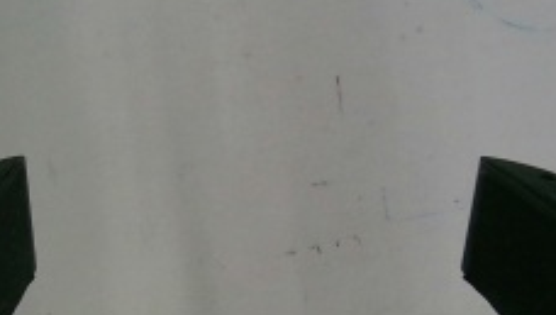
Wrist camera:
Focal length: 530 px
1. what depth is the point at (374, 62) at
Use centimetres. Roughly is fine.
About 24 cm.
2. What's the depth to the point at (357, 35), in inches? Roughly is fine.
About 9 in.
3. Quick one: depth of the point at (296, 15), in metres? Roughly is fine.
About 0.23 m.
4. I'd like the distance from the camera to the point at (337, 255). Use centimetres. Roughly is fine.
About 23 cm.
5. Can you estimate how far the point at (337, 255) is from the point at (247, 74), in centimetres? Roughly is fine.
About 9 cm.
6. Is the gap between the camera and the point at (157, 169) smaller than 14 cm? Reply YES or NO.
NO.
